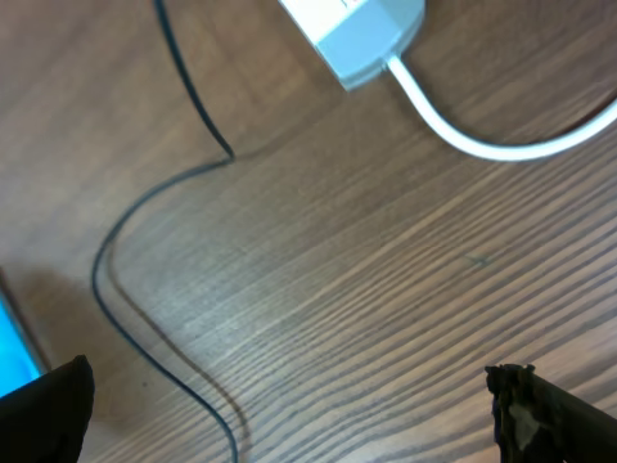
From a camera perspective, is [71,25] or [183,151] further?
[71,25]

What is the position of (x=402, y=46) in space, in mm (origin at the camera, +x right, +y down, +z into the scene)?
(57, -113, 255)

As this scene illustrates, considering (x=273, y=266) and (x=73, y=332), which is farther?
(x=73, y=332)

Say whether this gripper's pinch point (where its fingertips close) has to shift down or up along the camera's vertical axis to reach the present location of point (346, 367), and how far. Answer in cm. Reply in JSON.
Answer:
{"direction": "down", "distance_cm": 5.6}

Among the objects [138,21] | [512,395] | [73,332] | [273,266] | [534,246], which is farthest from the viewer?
[73,332]

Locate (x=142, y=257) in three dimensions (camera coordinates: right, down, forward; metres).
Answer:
(-0.129, 0.020, 0.317)

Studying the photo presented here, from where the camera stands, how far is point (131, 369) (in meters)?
0.322

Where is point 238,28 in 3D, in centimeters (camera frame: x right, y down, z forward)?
(-5.0, -14.4, 29.3)

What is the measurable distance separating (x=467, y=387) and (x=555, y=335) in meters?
0.061

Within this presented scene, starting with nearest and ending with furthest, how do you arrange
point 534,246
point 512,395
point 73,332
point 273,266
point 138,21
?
1. point 512,395
2. point 534,246
3. point 273,266
4. point 138,21
5. point 73,332

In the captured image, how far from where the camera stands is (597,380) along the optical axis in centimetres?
24.5

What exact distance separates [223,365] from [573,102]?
283 millimetres

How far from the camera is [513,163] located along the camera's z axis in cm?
25.3

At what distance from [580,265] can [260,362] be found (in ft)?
0.694

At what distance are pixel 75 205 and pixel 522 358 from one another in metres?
0.343

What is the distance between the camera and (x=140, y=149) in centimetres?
31.5

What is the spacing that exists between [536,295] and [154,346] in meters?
0.267

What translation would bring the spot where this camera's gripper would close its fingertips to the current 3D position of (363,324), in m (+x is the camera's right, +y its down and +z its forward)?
(0.039, 0.027, 0.183)

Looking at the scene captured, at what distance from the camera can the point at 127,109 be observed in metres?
0.317

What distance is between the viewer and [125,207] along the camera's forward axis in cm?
32.0

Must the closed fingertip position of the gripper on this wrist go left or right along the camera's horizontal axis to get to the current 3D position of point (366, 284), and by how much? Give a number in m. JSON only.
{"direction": "right", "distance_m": 0.042}

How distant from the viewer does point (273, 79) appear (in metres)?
0.287

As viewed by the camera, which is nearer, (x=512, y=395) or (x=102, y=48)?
(x=512, y=395)

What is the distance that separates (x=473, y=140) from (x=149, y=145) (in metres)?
0.228

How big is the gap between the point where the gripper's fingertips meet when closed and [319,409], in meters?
0.211

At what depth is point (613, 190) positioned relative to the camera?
9.48 inches

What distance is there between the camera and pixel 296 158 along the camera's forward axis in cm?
28.5
